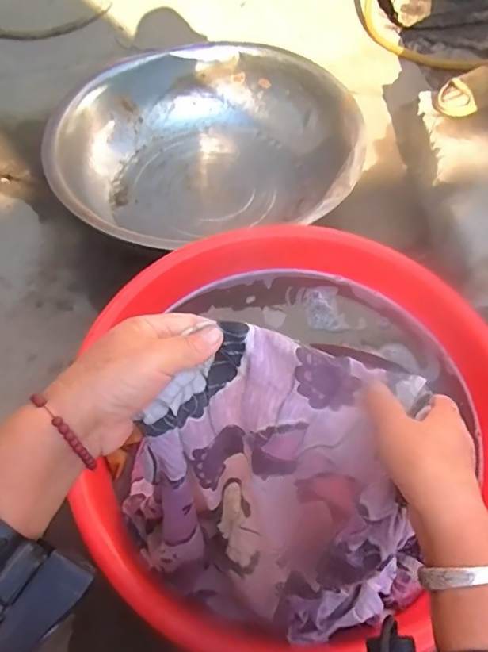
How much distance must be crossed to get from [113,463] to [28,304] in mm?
440

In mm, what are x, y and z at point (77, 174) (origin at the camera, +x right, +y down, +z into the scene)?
(-349, -315, 1018)

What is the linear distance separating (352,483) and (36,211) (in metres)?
0.952

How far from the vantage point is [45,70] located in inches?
52.32

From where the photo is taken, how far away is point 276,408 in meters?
0.397

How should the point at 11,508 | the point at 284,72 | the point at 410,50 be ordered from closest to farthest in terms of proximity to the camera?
the point at 11,508, the point at 284,72, the point at 410,50

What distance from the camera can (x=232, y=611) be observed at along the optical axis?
60.1 centimetres

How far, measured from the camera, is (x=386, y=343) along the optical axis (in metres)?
0.796

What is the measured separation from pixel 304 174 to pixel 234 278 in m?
0.401

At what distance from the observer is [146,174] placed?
1.157 meters

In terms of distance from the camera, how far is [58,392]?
11.70 inches

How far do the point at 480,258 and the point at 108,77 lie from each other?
869 mm

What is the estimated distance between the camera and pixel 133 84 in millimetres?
1140

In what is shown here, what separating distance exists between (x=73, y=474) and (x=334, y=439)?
215 millimetres

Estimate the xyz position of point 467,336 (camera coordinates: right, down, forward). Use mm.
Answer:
(344, 16, 751)

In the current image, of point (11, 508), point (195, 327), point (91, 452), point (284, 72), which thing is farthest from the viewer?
point (284, 72)

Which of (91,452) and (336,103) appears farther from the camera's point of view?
(336,103)

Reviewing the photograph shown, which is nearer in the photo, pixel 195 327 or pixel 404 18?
pixel 195 327

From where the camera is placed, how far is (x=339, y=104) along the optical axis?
988 mm

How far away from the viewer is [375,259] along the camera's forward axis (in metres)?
0.834

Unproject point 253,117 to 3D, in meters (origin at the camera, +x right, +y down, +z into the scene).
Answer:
(0.024, -0.513, 1.203)

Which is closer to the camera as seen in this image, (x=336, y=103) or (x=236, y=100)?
(x=336, y=103)

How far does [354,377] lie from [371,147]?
0.929 m
